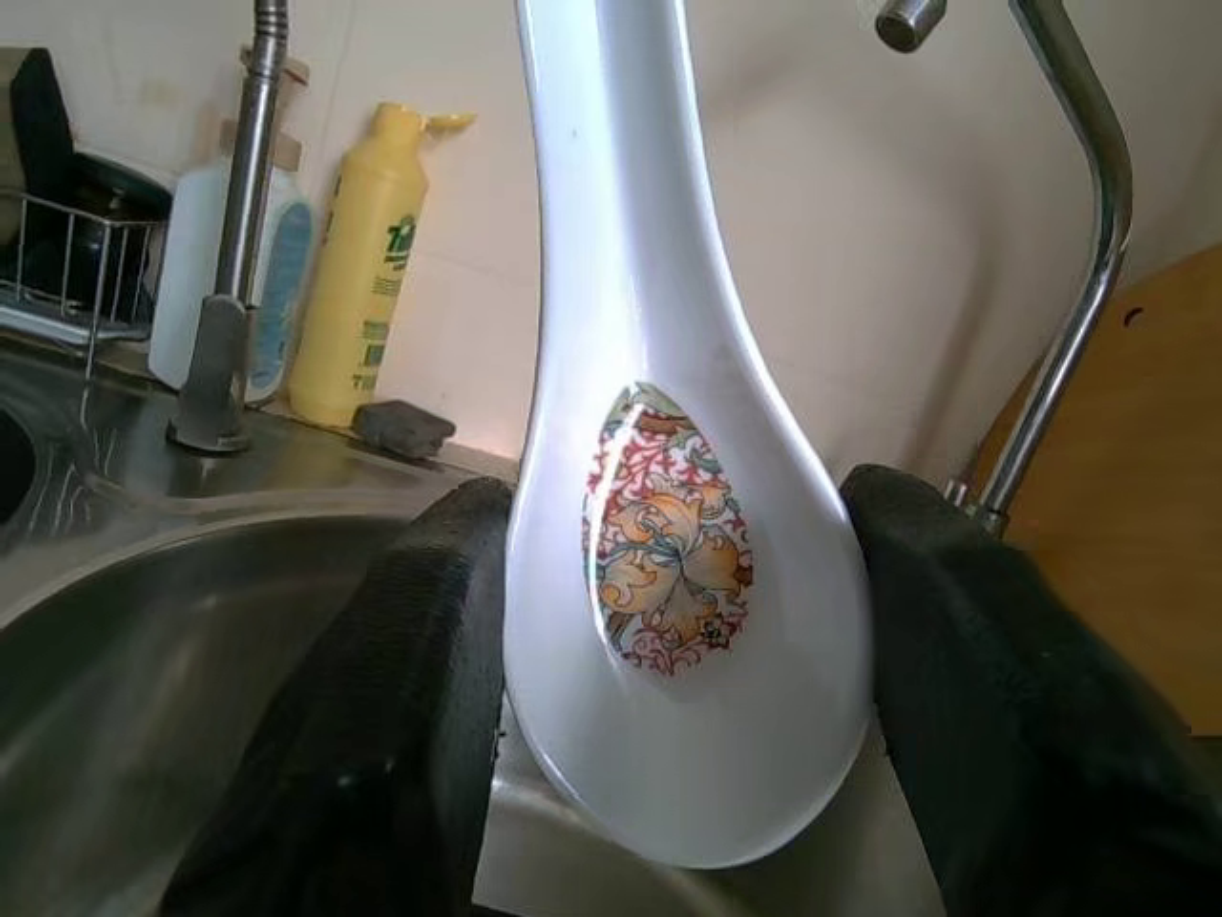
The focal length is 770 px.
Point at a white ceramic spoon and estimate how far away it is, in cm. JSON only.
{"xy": [690, 658], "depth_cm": 10.3}
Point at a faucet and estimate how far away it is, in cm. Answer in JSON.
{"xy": [205, 425], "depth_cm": 36.5}
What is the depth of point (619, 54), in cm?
9.5
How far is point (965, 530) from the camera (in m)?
0.078
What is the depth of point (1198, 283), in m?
0.471
